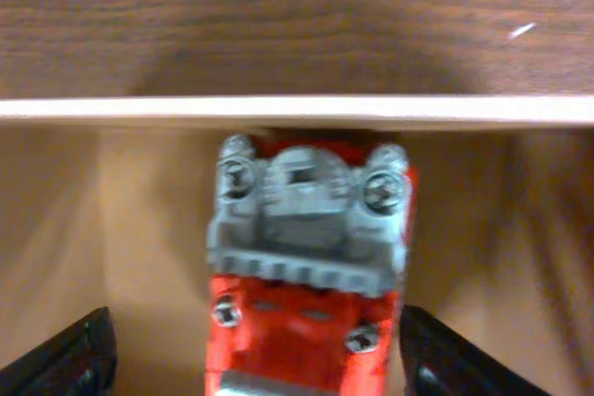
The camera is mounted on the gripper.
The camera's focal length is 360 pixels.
[request] how much left or right till im lined up with the red toy car at column 307, row 274
I need it in inches.
[reply] Laterally, the red toy car at column 307, row 274 lies away from the gripper tips by 0.7 in to the right.
[request] Could you estimate how far the red toy car at column 307, row 274 is from the camera? I need it in inches.
[reply] The red toy car at column 307, row 274 is at a depth of 4.0 in.
